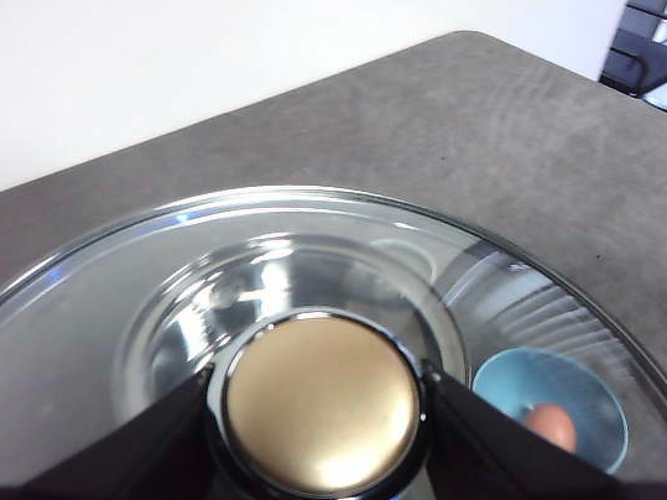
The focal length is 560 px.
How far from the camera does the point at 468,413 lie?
0.102m

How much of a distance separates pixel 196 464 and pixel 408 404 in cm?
4.5

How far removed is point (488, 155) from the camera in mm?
798

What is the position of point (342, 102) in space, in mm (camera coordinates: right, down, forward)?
(14, -236, 904)

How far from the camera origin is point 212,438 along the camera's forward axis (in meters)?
0.097

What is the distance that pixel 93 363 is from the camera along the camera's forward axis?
0.180m

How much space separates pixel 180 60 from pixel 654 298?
65.7 centimetres

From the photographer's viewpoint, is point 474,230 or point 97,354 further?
point 474,230

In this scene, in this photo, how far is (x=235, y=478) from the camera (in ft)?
0.310

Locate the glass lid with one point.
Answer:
(74, 339)

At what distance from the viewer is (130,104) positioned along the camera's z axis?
2.530ft

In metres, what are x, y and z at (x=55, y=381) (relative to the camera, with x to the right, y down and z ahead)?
(-0.088, 0.042, 0.174)

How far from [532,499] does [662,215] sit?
73.7 centimetres

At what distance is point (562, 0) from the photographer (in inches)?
50.32

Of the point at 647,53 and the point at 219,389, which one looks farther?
the point at 647,53

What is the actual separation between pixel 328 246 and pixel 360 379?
109mm

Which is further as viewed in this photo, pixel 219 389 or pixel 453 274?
pixel 453 274

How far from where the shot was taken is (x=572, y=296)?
0.621 ft
